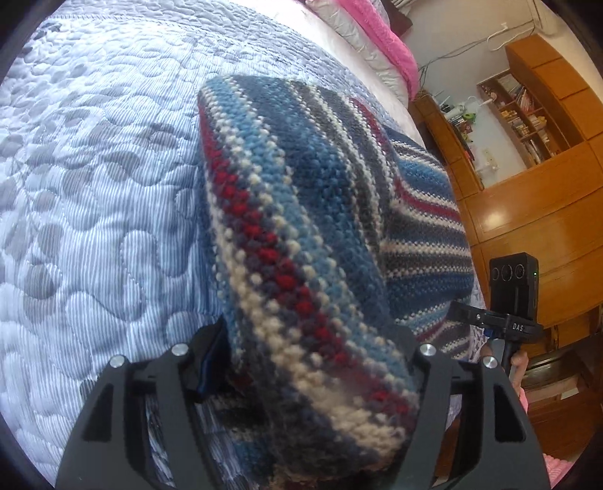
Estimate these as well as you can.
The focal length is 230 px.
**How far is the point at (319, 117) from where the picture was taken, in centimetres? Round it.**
10 cm.

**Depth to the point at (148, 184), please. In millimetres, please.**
95 mm.

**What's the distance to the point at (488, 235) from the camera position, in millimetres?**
1301 mm.

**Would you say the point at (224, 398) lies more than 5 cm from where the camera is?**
Yes.

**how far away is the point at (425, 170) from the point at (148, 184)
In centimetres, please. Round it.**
21 cm.

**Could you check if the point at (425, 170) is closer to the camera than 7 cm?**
No.

